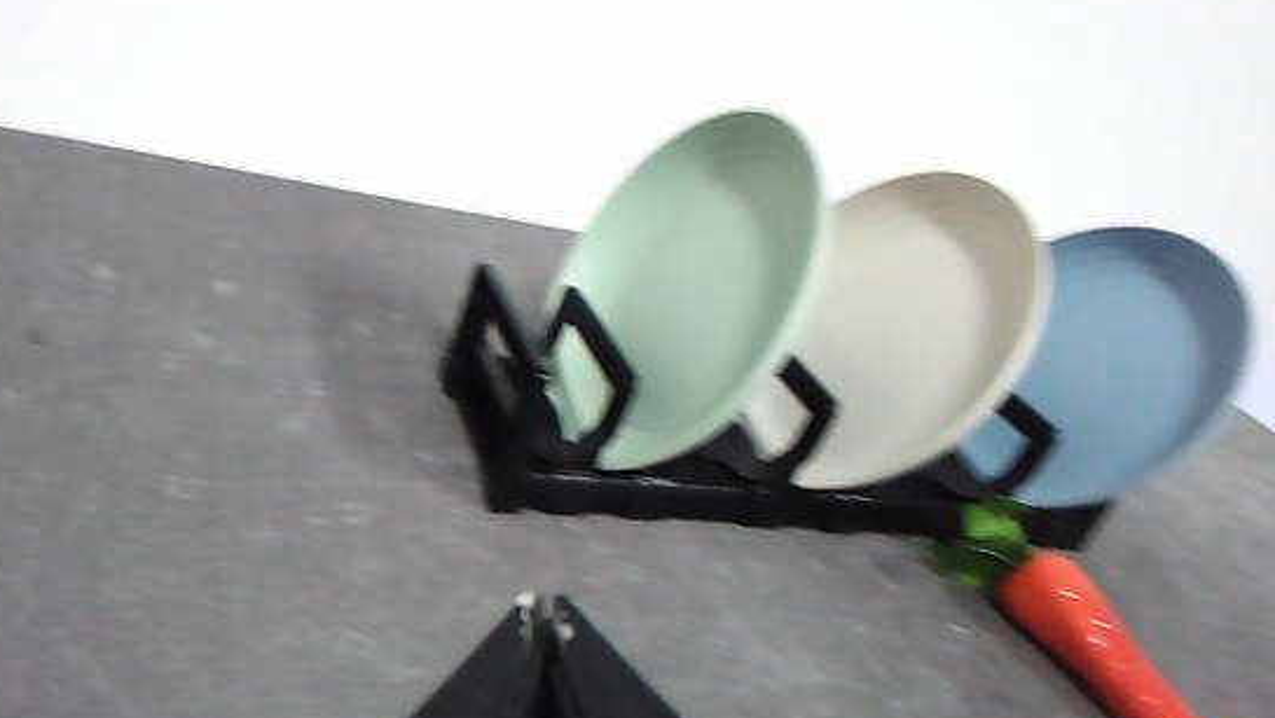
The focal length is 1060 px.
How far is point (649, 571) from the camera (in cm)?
50.7
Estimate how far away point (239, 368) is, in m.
0.56
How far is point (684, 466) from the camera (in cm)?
56.5
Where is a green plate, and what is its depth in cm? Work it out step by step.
Pixel: (703, 281)
Edge pixels: (564, 433), (807, 146)
Apparent size = sqrt((807 - 564)^2 + (433 - 146)^2) = 376 px
True size ≈ 18.7 cm
Distance = focal length * true size / apparent size = 1060 * 18.7 / 376 = 52.7 cm
